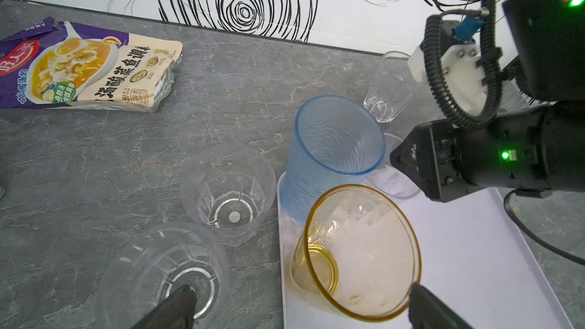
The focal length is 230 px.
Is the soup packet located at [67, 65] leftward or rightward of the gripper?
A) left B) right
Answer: A) left
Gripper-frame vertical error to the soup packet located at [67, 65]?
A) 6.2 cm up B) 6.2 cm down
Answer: A) 6.2 cm up
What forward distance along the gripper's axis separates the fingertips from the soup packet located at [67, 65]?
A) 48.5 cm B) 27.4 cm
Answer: B) 27.4 cm
